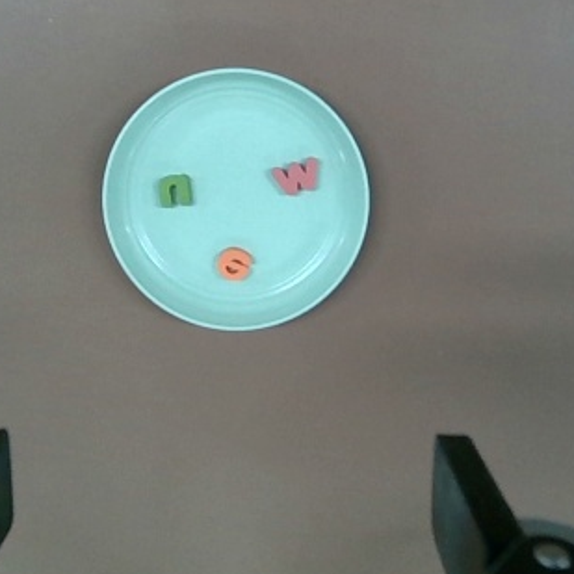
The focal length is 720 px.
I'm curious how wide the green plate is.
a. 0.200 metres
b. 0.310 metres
a

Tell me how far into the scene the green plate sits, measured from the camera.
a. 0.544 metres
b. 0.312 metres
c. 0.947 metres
a

